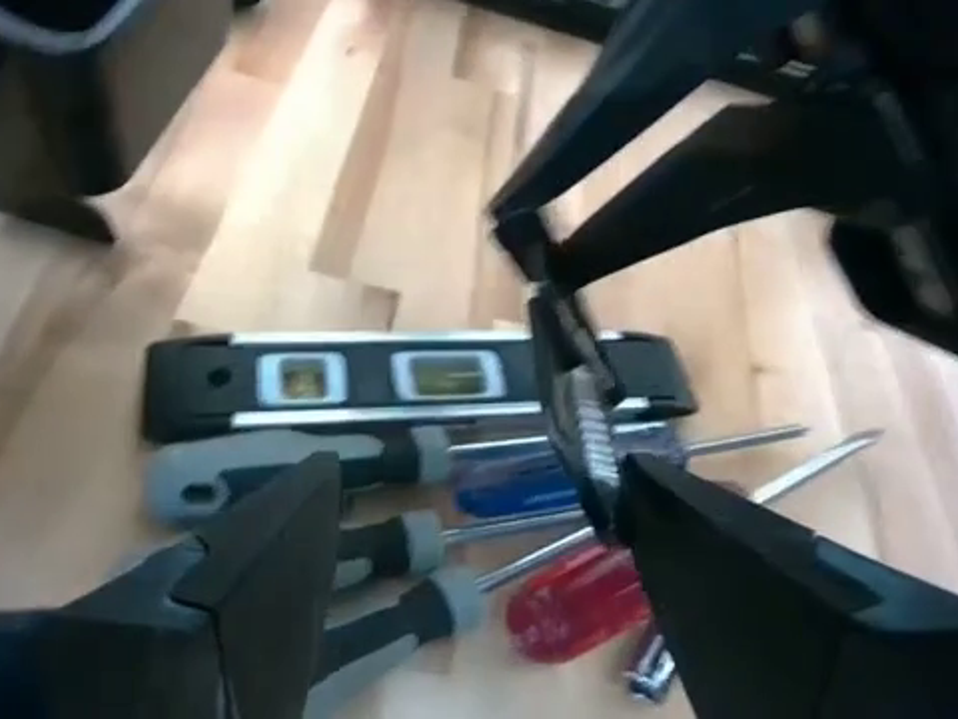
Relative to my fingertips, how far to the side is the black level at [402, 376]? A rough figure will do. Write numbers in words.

left two centimetres

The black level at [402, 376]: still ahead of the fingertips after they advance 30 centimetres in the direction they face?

no

